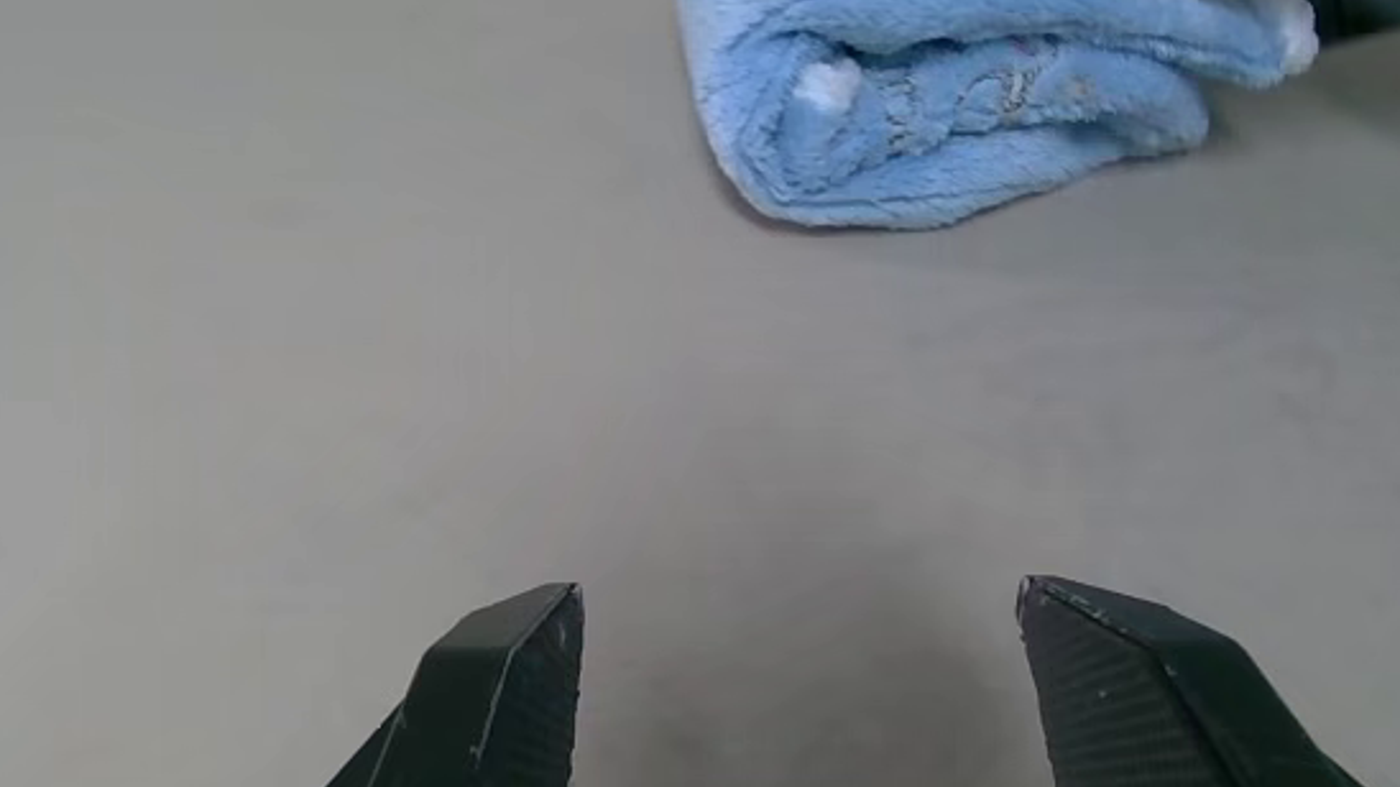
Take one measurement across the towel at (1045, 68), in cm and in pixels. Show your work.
True span ≈ 14.2 cm
Edges: (691, 68), (1301, 68)
Span in pixels = 1301 − 691 = 610 px
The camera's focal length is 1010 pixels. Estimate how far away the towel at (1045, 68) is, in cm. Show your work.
Depth = focal length × true span ÷ span in pixels = 1010 × 14.2 ÷ 610 = 23.5 cm
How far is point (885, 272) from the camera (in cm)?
23.6
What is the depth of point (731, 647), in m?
0.170
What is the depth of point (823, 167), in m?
0.229
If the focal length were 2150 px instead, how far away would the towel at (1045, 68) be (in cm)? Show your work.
Depth = focal length × true span ÷ span in pixels = 2150 × 14.2 ÷ 610 = 50.0 cm
